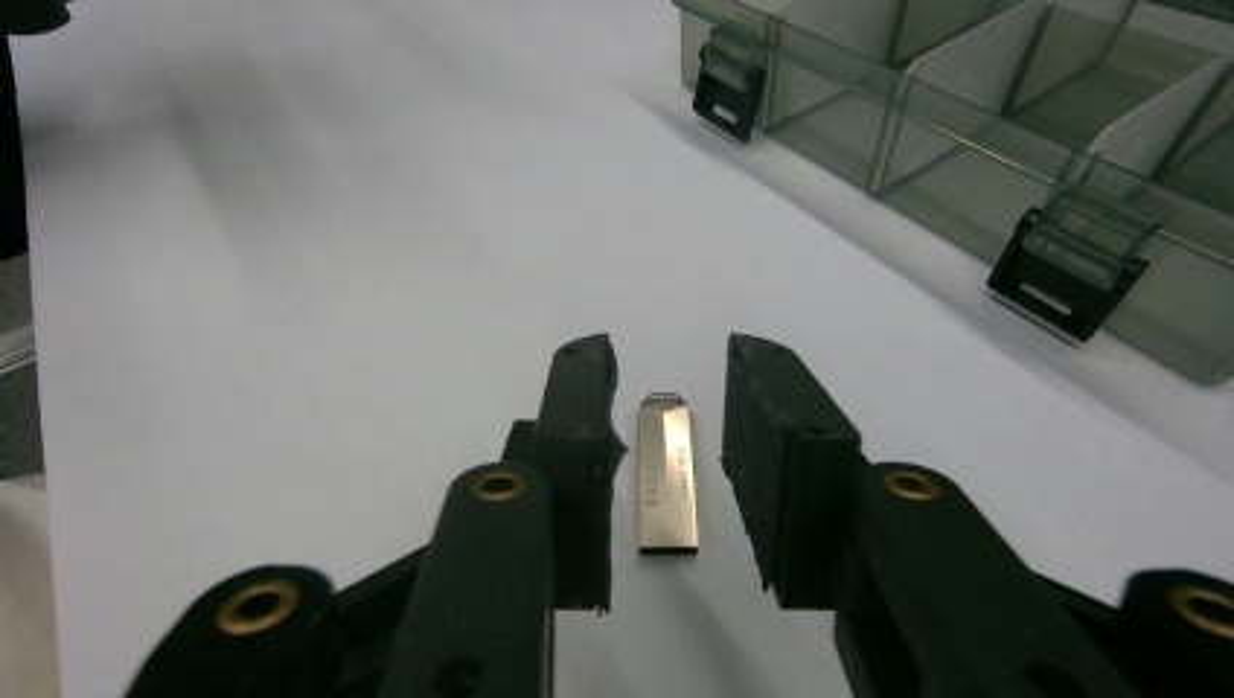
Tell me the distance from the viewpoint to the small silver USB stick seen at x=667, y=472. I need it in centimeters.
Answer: Roughly 13.9 centimeters.
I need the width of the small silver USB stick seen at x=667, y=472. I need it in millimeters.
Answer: It measures about 11 millimeters.
